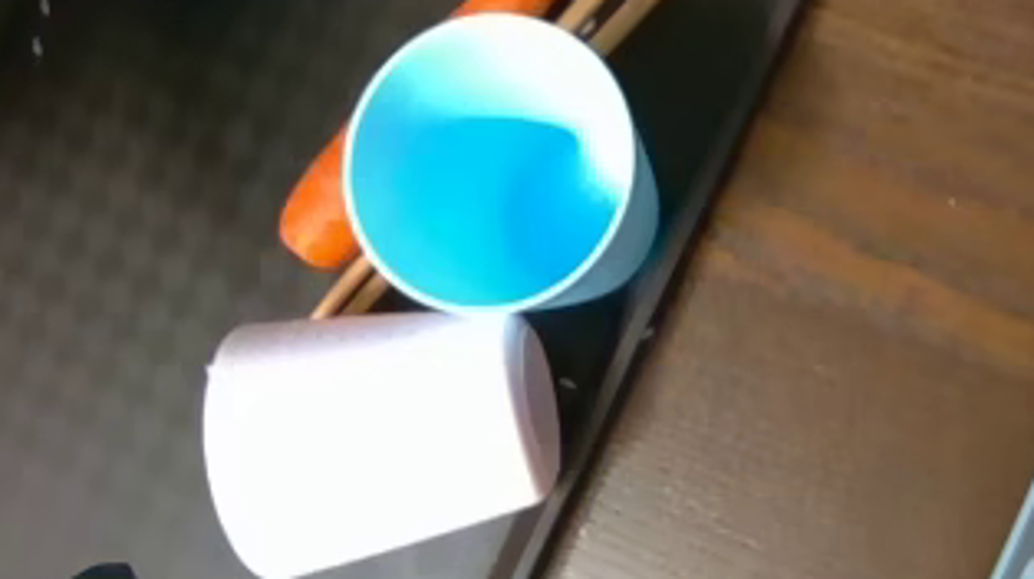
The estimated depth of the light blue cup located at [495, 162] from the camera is 0.329 metres.
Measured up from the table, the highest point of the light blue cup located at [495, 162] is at 0.080 metres.
